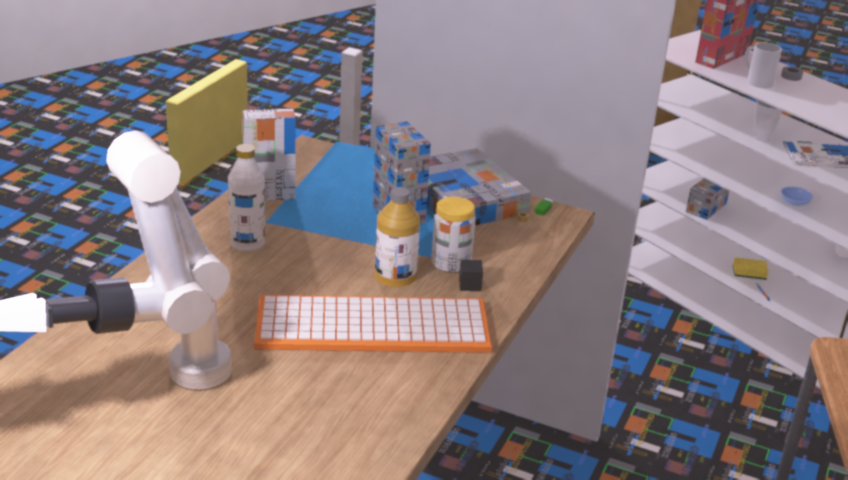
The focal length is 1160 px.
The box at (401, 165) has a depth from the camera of 6.6 feet.
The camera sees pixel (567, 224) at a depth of 7.0 feet.
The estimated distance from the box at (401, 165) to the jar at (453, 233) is 0.6 feet.
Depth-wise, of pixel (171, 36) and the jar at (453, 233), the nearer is the jar at (453, 233).
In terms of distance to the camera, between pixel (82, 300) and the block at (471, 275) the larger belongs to the block at (471, 275).
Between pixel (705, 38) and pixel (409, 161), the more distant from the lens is pixel (705, 38).
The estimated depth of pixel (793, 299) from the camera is 10.5 feet.
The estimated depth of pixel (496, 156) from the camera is 8.6 feet.
